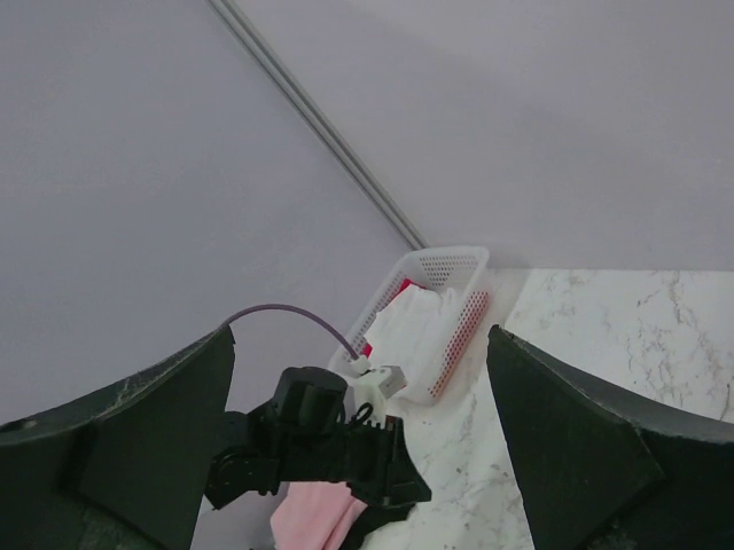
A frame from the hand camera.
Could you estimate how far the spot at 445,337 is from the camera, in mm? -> Around 843 mm.
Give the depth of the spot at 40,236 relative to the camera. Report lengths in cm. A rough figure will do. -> About 67 cm.
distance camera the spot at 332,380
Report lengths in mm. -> Close to 471 mm.
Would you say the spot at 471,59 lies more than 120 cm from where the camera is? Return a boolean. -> false
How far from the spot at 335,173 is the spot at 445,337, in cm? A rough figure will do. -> Approximately 41 cm.
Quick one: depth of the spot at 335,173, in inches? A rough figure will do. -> I'd say 38 in.
